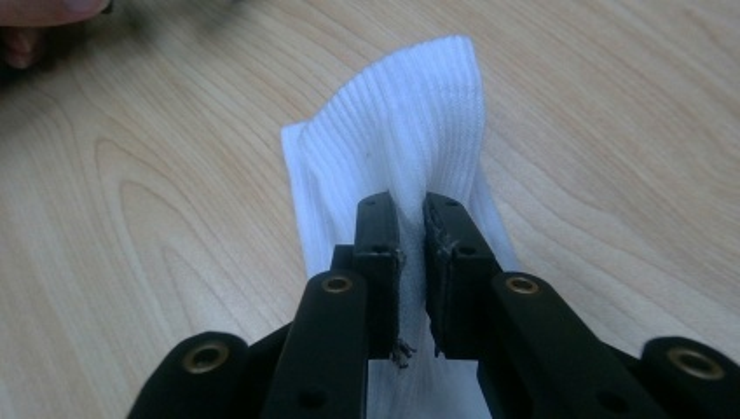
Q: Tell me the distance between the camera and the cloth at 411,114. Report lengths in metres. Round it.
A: The distance between the lens and the cloth at 411,114 is 0.11 m.
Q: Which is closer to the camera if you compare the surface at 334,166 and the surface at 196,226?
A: Checking the surface at 334,166 against the surface at 196,226, the one with less depth is the surface at 334,166.
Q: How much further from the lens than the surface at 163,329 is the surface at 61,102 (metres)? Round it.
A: The surface at 61,102 is farther from the camera than the surface at 163,329 by 0.05 m.
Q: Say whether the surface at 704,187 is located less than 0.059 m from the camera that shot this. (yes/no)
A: No
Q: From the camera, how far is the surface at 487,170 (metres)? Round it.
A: The surface at 487,170 is at a depth of 0.14 m.
